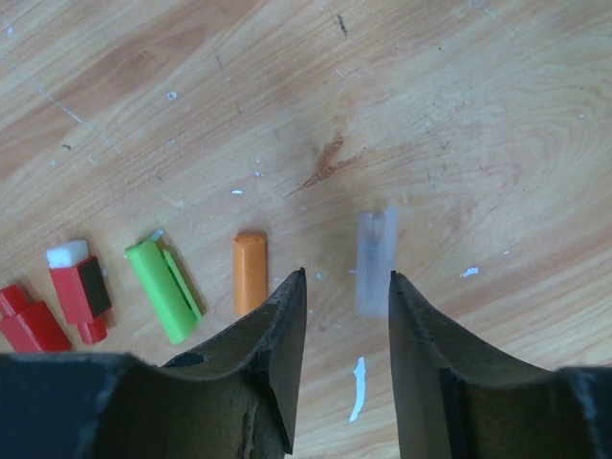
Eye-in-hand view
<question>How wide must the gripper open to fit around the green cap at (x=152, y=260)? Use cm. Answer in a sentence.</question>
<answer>The real-world width of the green cap at (x=152, y=260) is close to 1.4 cm.</answer>
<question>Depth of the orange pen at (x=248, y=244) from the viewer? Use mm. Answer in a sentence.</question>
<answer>The depth of the orange pen at (x=248, y=244) is 154 mm.</answer>
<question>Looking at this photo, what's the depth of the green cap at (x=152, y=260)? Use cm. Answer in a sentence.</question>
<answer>From the viewpoint of this photo, the green cap at (x=152, y=260) is 15.4 cm away.</answer>
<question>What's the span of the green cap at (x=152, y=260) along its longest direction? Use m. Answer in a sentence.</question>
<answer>Physically, the green cap at (x=152, y=260) is about 0.040 m in length.</answer>
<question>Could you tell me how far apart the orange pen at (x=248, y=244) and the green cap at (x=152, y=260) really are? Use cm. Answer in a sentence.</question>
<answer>The distance of the orange pen at (x=248, y=244) from the green cap at (x=152, y=260) is about 3.7 cm.</answer>
